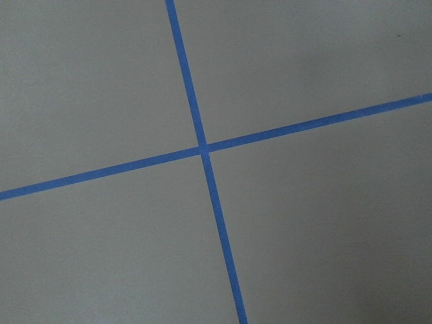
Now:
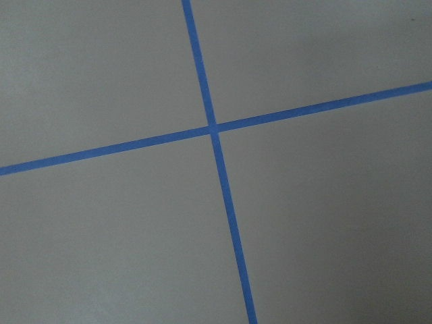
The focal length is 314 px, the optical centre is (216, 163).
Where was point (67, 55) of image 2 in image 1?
[57, 80]
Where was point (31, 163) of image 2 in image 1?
[25, 188]
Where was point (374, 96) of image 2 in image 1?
[363, 112]
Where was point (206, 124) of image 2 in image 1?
[197, 145]
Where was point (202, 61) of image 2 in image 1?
[191, 82]
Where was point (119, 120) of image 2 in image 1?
[110, 143]
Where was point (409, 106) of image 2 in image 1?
[398, 121]
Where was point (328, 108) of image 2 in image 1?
[317, 125]
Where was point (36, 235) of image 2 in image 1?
[31, 258]
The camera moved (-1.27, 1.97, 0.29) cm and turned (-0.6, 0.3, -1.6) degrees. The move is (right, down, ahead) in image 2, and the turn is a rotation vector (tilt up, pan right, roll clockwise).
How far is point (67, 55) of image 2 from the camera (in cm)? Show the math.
Same point in image 1: (57, 80)
Lens distortion: small
Without the rotation = (57, 80) rotated by (0.6, -0.3, 1.6) degrees = (57, 72)
Parallax in y = 72 − 55 = 17 px
Pixels from centre = 72 − 163 = -91 px
Depth = (focal length × move down − pixels from centre × move ahead) ÷ parallax = (314 × 1.97 − (-91) × 0.29) ÷ 17 = (618.58 − (-26.39)) ÷ 17 = 644.97 ÷ 17 = 37.9 cm
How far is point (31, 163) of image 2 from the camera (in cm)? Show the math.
Same point in image 1: (25, 188)
Lens distortion: small
Without the rotation = (25, 188) rotated by (0.6, -0.3, 1.6) degrees = (22, 179)
Parallax in y = 179 − 163 = 16 px
Pixels from centre = 179 − 163 = 16 px
Depth = (focal length × move down − pixels from centre × move ahead) ÷ parallax = (314 × 1.97 − 16 × 0.29) ÷ 16 = (618.58 − 4.64) ÷ 16 = 613.94 ÷ 16 = 38.4 cm
